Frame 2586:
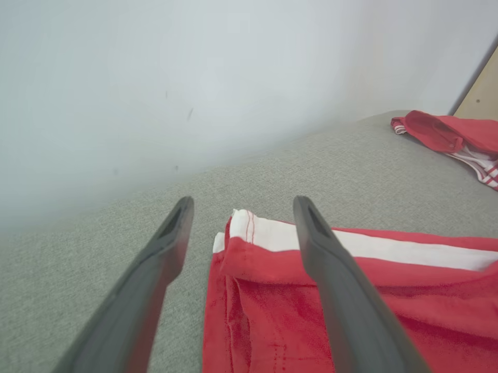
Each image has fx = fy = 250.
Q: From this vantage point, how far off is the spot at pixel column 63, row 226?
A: around 214mm
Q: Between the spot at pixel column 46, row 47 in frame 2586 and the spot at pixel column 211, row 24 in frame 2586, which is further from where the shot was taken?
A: the spot at pixel column 211, row 24 in frame 2586
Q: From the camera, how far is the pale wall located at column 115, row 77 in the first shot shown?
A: around 300mm
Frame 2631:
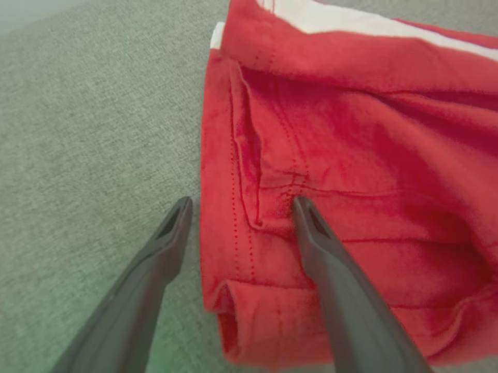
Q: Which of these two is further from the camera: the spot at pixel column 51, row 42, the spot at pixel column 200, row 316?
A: the spot at pixel column 51, row 42
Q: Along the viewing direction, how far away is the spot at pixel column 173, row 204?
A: around 102mm
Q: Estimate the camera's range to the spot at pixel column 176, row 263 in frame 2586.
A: around 88mm
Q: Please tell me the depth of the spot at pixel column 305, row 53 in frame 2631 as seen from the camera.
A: around 101mm
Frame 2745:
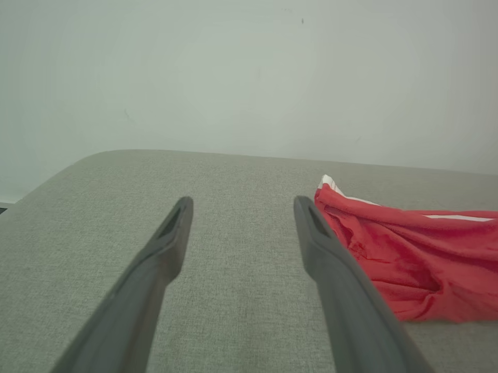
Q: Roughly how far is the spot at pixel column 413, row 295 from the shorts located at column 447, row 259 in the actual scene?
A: around 54mm
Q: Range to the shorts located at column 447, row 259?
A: around 227mm
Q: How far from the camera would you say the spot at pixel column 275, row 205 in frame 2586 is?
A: around 267mm
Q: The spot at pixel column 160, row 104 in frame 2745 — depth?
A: around 623mm
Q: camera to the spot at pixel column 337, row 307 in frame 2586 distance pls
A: around 68mm
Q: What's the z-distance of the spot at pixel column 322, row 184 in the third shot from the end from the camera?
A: around 312mm
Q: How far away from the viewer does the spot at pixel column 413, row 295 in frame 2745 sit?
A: around 207mm
